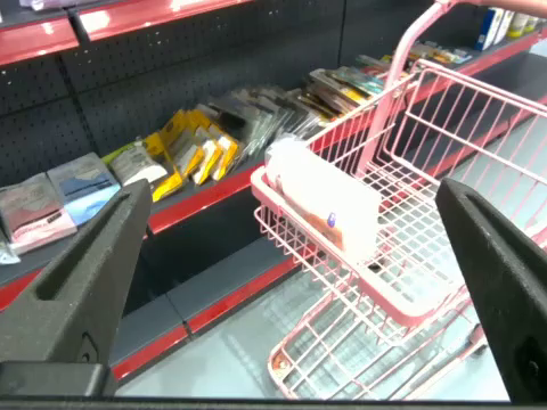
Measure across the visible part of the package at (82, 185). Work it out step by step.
True size ≈ 11.6 cm
Edges: (62, 199), (106, 170)
Size in the image = √((106 − 62)² + (199 − 170)²) = 53 px
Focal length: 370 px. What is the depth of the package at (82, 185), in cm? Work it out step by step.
Depth = focal length × true size ÷ size in the image = 370 × 11.6 ÷ 53 = 81.0 cm
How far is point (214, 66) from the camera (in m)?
0.991
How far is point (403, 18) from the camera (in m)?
1.279
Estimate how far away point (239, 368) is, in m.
1.082
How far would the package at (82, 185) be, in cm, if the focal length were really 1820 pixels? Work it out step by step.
Depth = focal length × true size ÷ size in the image = 1820 × 11.6 ÷ 53 = 398.3 cm
